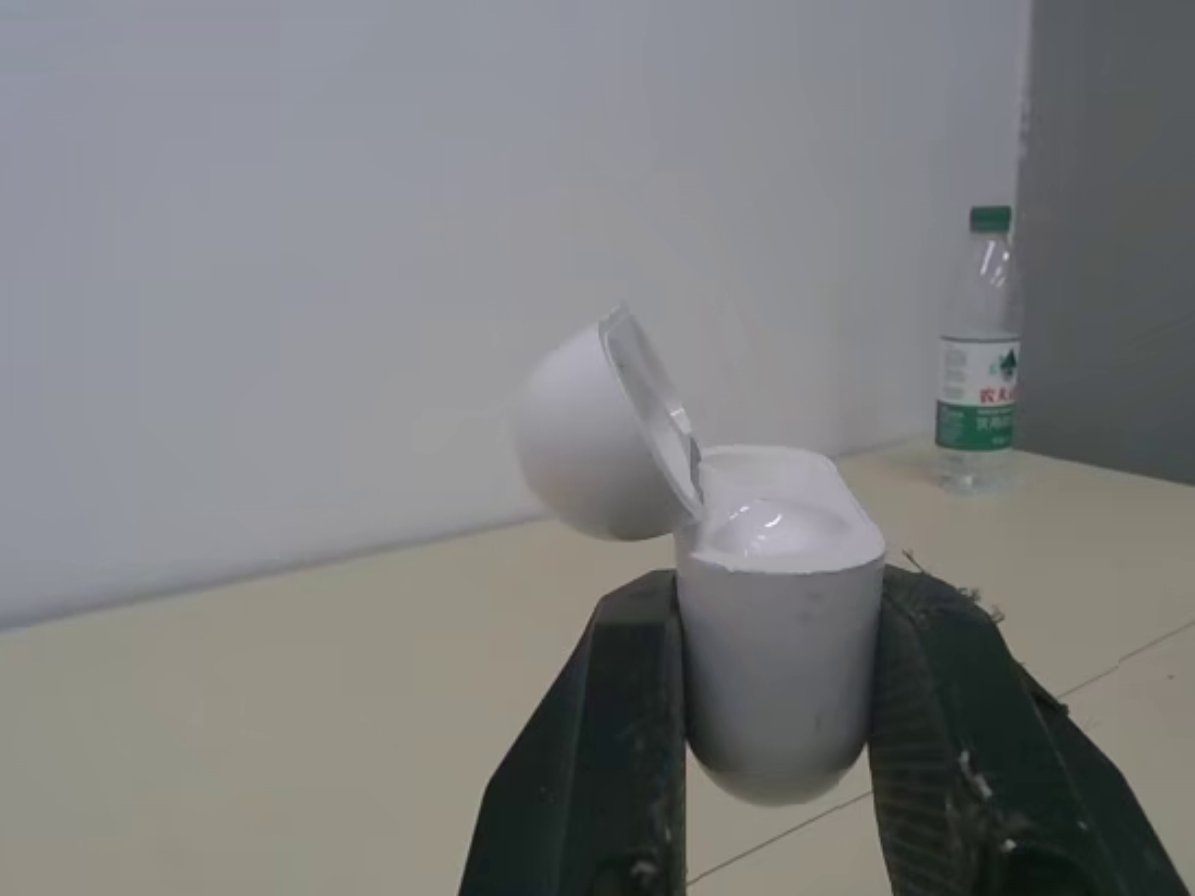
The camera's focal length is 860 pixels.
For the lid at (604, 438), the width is 17 millimetres.
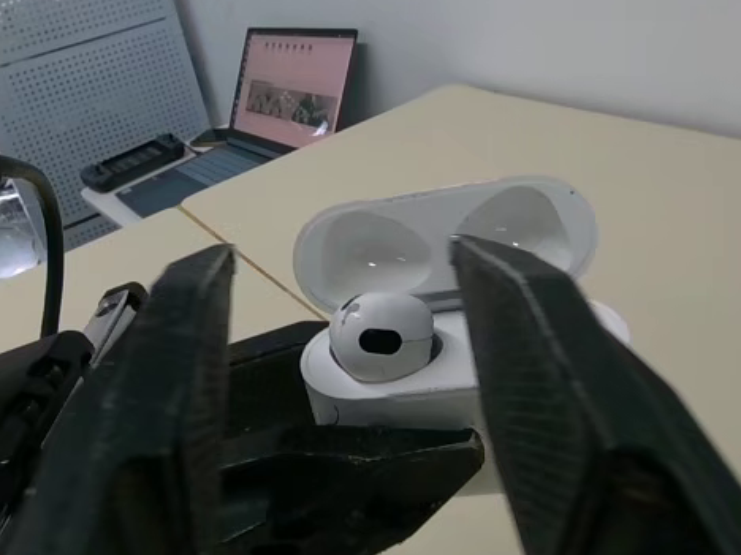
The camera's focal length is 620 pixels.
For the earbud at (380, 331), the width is 18 millimetres.
